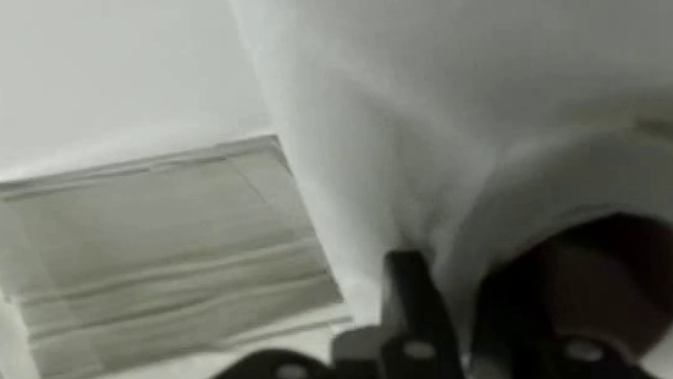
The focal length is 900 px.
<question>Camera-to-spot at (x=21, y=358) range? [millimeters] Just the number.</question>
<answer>476</answer>
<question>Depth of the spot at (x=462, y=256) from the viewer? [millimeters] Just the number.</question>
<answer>158</answer>
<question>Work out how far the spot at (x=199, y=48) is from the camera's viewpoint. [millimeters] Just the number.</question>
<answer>593</answer>
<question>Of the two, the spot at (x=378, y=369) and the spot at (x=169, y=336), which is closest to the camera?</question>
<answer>spot at (x=378, y=369)</answer>
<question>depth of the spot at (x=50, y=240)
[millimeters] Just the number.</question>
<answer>552</answer>
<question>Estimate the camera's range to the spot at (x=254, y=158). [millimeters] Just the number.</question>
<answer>657</answer>
